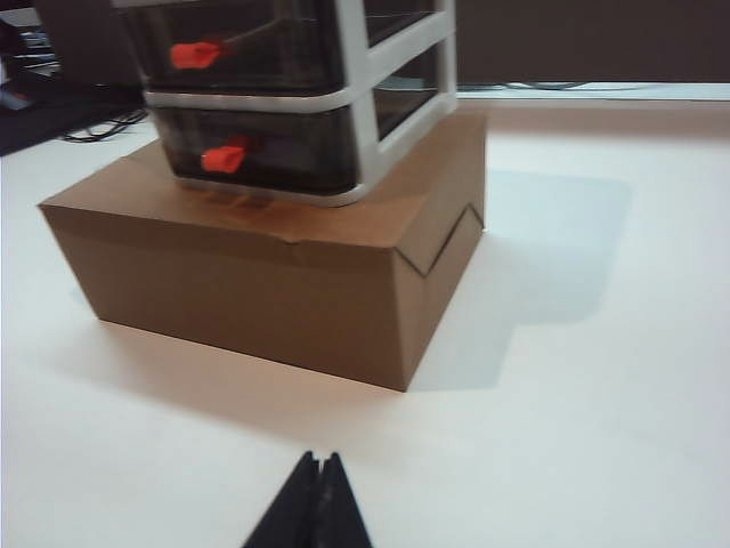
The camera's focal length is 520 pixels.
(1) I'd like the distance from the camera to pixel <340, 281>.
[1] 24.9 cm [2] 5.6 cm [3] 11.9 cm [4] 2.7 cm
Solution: 1
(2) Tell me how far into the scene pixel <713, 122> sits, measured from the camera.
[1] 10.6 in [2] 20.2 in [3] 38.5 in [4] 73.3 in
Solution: 2
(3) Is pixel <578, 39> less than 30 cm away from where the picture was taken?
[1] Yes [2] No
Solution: 2
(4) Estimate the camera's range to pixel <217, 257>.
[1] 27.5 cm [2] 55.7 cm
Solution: 1
